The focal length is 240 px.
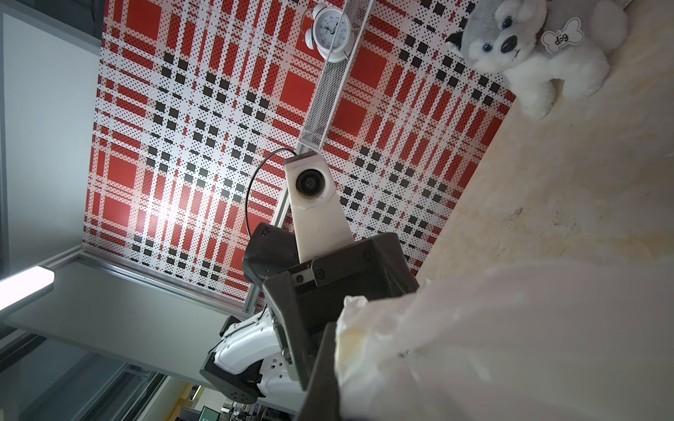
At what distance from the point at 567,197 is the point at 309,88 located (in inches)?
21.36

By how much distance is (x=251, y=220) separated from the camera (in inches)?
26.77

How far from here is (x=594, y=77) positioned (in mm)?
357

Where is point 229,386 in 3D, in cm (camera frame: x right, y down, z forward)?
(-18.8, 28.4, 40.0)

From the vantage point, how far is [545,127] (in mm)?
437

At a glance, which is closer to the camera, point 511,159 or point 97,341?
point 511,159

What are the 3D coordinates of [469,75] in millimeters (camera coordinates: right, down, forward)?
(321, -304, 582)

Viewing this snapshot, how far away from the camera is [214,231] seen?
27.22 inches

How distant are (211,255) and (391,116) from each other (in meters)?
0.641

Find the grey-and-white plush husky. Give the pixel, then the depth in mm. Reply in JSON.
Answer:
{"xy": [536, 58], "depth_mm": 369}

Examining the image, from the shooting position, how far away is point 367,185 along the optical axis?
658mm

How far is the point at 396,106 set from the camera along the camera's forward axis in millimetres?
601

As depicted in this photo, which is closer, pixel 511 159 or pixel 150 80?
pixel 511 159

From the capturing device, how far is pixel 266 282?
0.508ft

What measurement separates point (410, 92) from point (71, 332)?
130.7 centimetres

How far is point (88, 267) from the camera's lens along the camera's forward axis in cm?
74.4

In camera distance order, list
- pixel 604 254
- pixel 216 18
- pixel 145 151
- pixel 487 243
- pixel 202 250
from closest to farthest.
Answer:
pixel 604 254 < pixel 487 243 < pixel 216 18 < pixel 145 151 < pixel 202 250

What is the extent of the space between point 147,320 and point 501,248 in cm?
106.4

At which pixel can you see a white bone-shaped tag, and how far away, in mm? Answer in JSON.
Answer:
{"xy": [562, 36], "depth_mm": 349}
